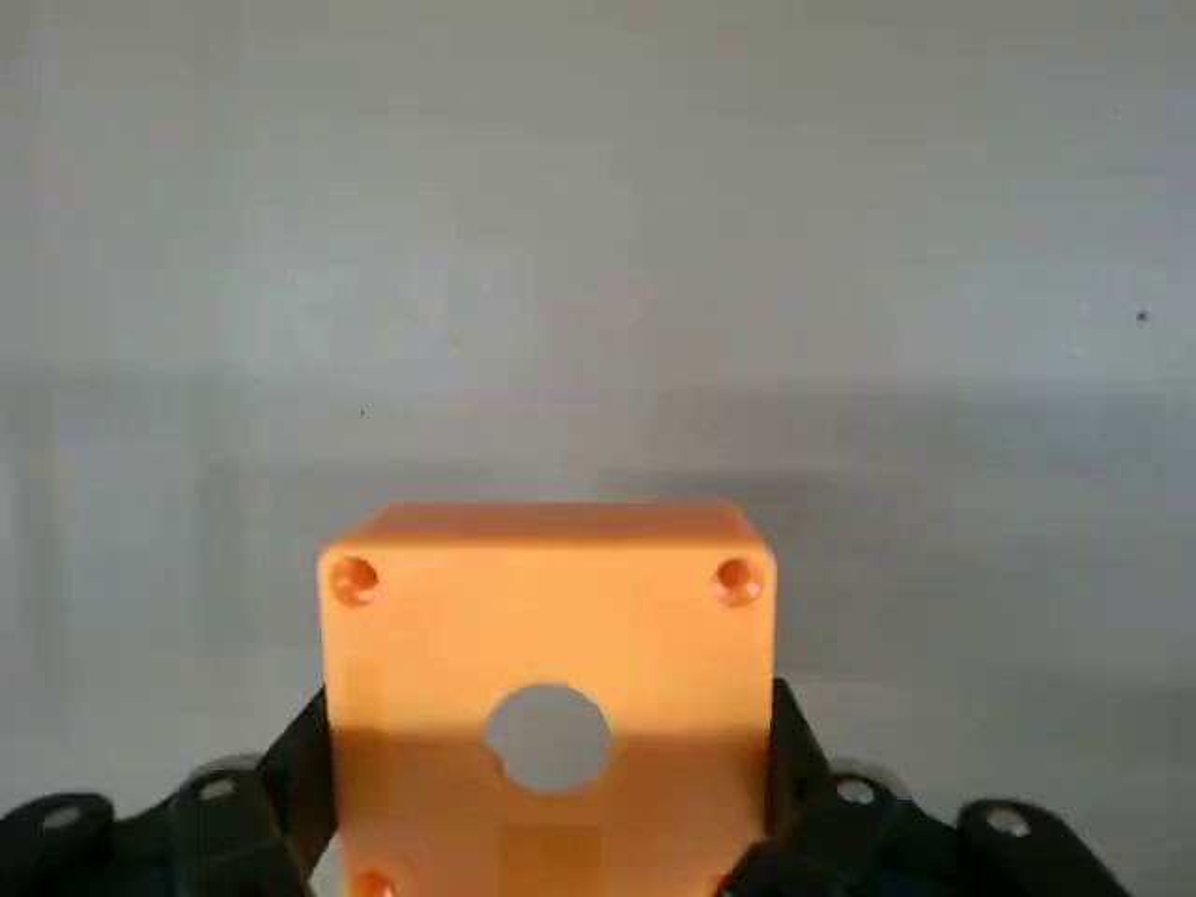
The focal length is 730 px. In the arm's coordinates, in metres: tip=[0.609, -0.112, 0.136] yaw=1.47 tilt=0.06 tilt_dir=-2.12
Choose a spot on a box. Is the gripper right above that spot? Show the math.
Box: pixel (550, 643)
Going straight down, the gripper lands at: (562, 693)
Offset right in the picture ≈ 0.003 m
Offset up in the picture ≈ 0.023 m
Picture right, in the arm's axes = (cos(yaw), sin(yaw)) = (cos(1.47), sin(1.47)) = (0.101, 0.995)
Picture up, in the arm's axes = (-sin(yaw), cos(yaw)) = (-0.995, 0.101)
Move = offset right × picture right + offset up × picture up = 0.003 × (0.101, 0.995) + 0.023 × (-0.995, 0.101) = (-0.023, 0.005) m
Goal = tip + move = (0.609, -0.112) + (-0.023, 0.005) = (0.586, -0.107) m
Distance to move = √((-0.023)² + 0.005²) = 0.024 m
Lined up (within 0.02 m)? 0.024 ≥ 0.02, so no
